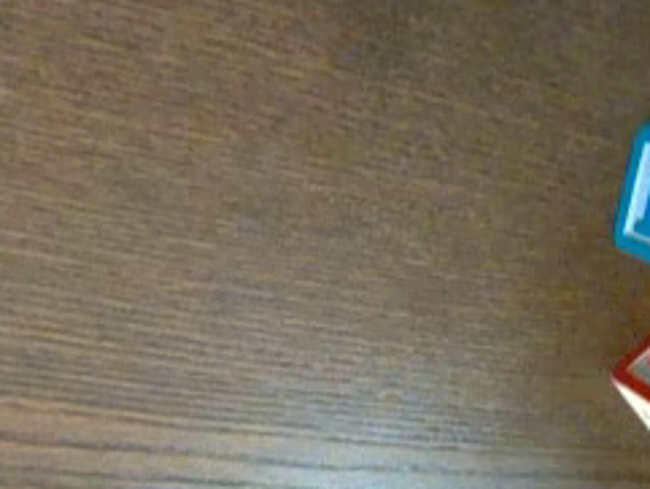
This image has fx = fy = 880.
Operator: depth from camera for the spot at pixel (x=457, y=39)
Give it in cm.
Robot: 19.4 centimeters.
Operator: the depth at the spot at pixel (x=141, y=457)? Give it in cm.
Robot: 19.7 centimeters.
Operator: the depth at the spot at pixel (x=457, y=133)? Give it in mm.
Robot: 199 millimeters.
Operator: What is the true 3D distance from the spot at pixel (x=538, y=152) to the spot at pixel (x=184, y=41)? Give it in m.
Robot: 0.085 meters.
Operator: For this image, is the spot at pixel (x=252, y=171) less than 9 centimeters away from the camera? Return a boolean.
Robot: False
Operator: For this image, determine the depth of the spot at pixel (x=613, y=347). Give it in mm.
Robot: 223 millimeters.
